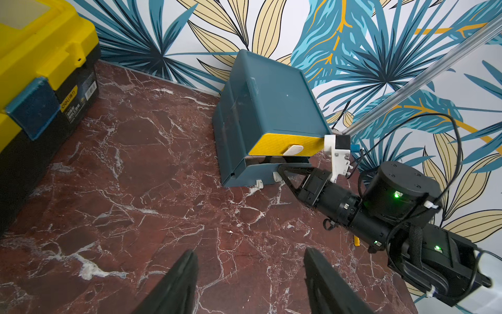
I need to know whether the teal drawer at column 272, row 102 is less than 10 centimeters from the hand's fingertips.
Answer: No.
